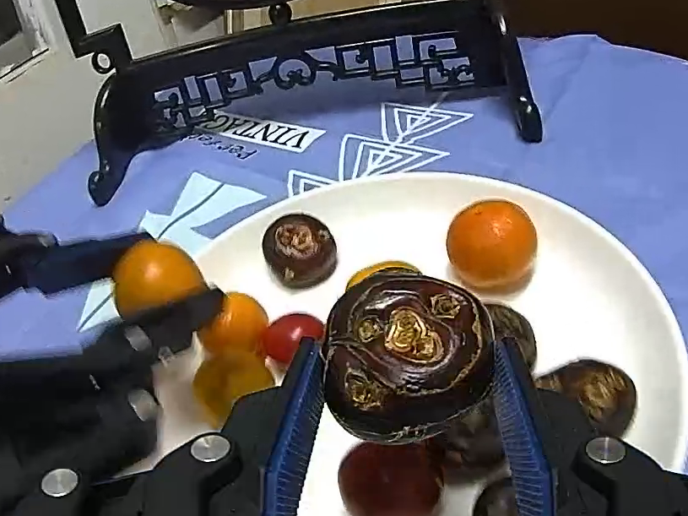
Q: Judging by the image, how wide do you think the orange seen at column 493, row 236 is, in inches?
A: About 1.7 in, judging by the image.
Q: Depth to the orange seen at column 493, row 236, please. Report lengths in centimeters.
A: That's 24.5 cm.
